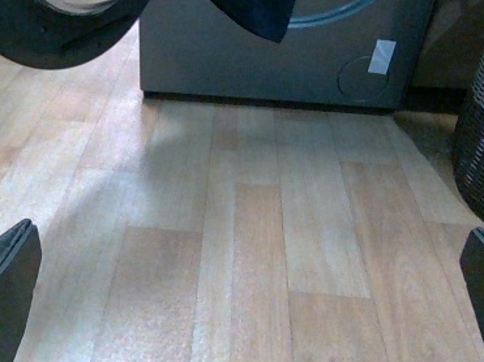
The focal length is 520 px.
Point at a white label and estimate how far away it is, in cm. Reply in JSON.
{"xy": [378, 67], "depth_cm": 114.5}
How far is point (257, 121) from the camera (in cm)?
118.7
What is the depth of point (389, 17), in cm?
107.6
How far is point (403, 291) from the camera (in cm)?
79.1
